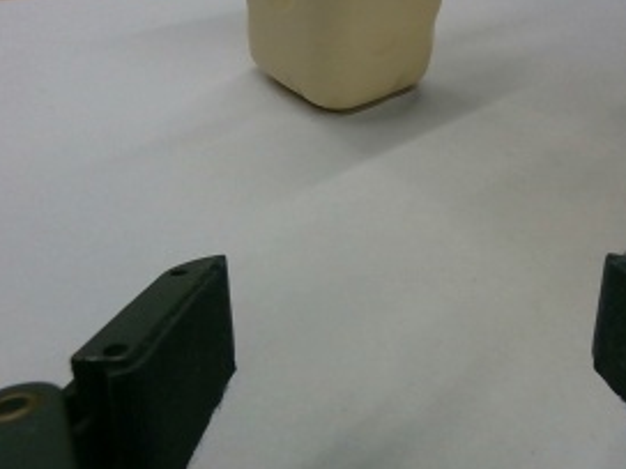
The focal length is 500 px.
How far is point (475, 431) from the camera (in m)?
0.15
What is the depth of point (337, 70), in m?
0.24
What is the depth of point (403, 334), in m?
0.17
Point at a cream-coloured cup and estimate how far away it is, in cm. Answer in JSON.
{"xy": [339, 24], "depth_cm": 22.5}
